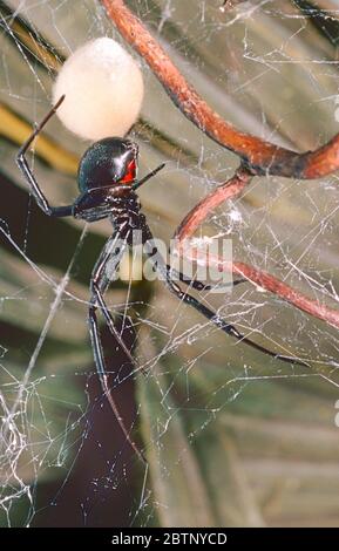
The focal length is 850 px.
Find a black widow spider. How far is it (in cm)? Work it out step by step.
Pixel: (126, 216)
Endpoints: (59, 100), (143, 458)
Span in pixels = sqrt((143 - 59)^2 + (458 - 100)^2) = 368 px
Real span: about 4.0 cm
Distance from the camera = focal length * real span / span in pixels = 850 * 4.0 / 368 = 9.2 cm
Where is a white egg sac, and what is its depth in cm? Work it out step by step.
Pixel: (99, 90)
Endpoints: (94, 140), (106, 38)
Span in pixels = sqrt((106 - 94)^2 + (140 - 38)^2) = 103 px
Real span: about 1.1 cm
Distance from the camera = focal length * real span / span in pixels = 850 * 1.1 / 103 = 9.1 cm
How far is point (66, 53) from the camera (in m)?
0.090
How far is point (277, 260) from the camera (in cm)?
9.9
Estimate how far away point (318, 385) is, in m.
0.110
